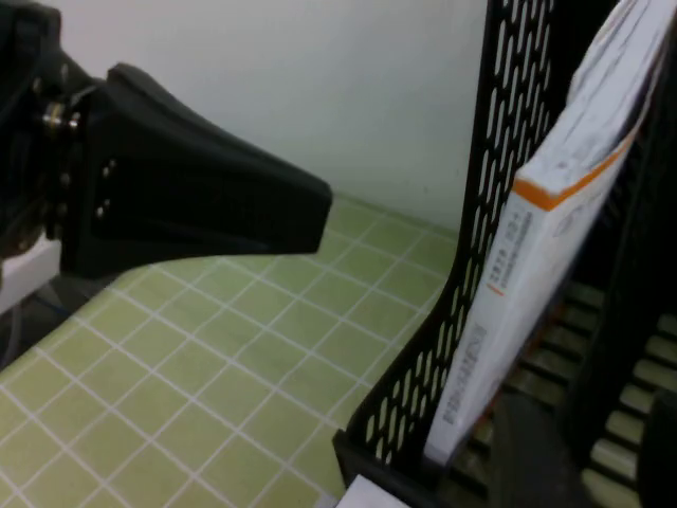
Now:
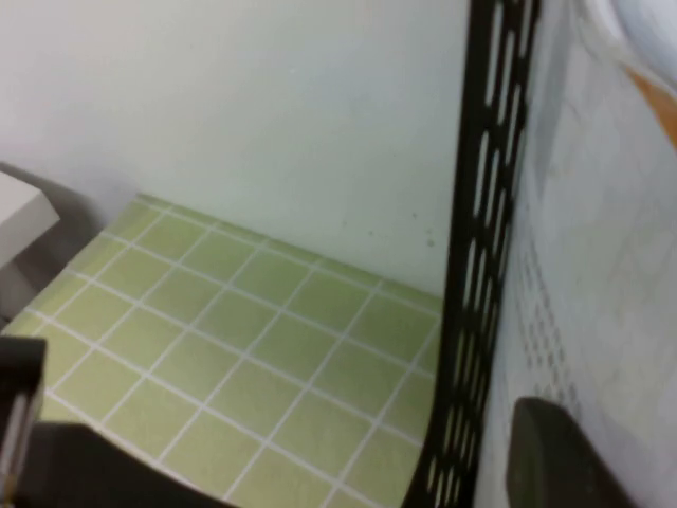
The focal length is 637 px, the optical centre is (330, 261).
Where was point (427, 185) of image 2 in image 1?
[464, 140]
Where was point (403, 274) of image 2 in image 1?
[443, 217]
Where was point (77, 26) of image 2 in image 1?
[214, 19]
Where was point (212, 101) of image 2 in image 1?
[307, 75]
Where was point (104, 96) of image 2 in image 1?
[225, 73]
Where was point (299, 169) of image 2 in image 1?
[368, 129]
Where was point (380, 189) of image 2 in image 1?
[428, 144]
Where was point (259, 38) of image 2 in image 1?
[348, 27]
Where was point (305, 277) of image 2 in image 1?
[366, 218]
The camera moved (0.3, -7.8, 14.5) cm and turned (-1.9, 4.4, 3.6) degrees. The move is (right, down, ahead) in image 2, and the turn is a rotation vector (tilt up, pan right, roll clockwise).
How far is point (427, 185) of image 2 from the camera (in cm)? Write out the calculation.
In image 1: (464, 140)
Lens distortion: small
Corrected for the turn = (464, 140) rotated by (1.9, -4.4, -3.6) degrees = (406, 113)
Disparity in y = 113 - 185 = -72 px
Pixels from centre = 113 - 261 = -148 px
Depth = (focal length × move down - pixels from centre × move ahead) / disparity = (637 × (-7.8) - (-148) × 14.5) / (-72) = (-4968.6 - (-2146)) / (-72) = -2822.6 / (-72) = 39.2 cm
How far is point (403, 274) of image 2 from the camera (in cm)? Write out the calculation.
In image 1: (443, 217)
Lens distortion: small
Corrected for the turn = (443, 217) rotated by (1.9, -4.4, -3.6) degrees = (390, 191)
Disparity in y = 191 - 274 = -83 px
Pixels from centre = 191 - 261 = -70 px
Depth = (focal length × move down - pixels from centre × move ahead) / disparity = (637 × (-7.8) - (-70) × 14.5) / (-83) = (-4968.6 - (-1015)) / (-83) = -3953.6 / (-83) = 47.6 cm
